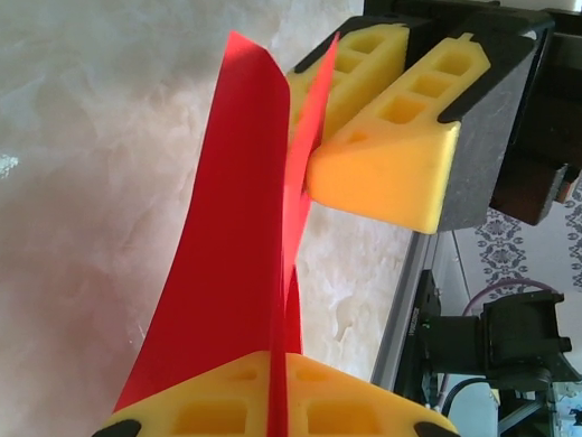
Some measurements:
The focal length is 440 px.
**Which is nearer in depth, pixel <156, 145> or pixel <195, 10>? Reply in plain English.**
In the depth comparison of pixel <156, 145> and pixel <195, 10>, the closer one is pixel <156, 145>.

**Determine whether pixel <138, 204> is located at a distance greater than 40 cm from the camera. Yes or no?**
no

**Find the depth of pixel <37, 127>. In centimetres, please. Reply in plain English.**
The distance from the camera to pixel <37, 127> comes out to 15 cm.

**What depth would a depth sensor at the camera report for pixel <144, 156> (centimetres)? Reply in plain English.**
Pixel <144, 156> has a depth from the camera of 19 cm.

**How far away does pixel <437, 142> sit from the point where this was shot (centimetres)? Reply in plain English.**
Along the camera's viewing axis, pixel <437, 142> is 10 cm out.

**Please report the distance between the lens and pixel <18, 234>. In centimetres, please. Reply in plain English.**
The range from the camera to pixel <18, 234> is 14 cm.

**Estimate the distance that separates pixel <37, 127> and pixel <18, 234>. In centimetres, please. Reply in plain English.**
Between pixel <37, 127> and pixel <18, 234>, the distance is 4 cm.

